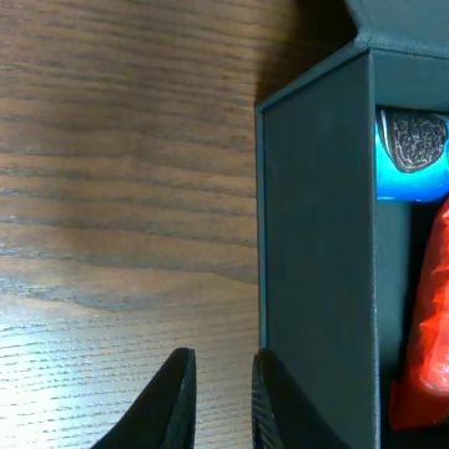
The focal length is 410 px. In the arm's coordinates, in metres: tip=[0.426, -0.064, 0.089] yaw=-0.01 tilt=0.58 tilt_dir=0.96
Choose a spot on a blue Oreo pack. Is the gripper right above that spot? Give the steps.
Blue Oreo pack: at (438, 150)
Where the gripper would land: (144, 300)
Offset right in the picture: about 0.126 m
Offset up in the picture: about 0.071 m
Picture right, in the arm's axes = (cos(yaw), sin(yaw)) = (cos(-0.01), sin(-0.01)) = (1.000, -0.010)
Picture up, in the arm's axes = (-sin(yaw), cos(yaw)) = (0.010, 1.000)
Move = offset right * picture right + offset up * picture up = 0.126 * (1.000, -0.010) + 0.071 * (0.010, 1.000) = (0.127, 0.070) m
Goal = tip + move = (0.426, -0.064) + (0.127, 0.070) = (0.553, 0.006) m
Distance to move = sqrt(0.127^2 + 0.070^2) = 0.145 m
Lined up (within 0.02 m)? 0.145 >= 0.02, so no
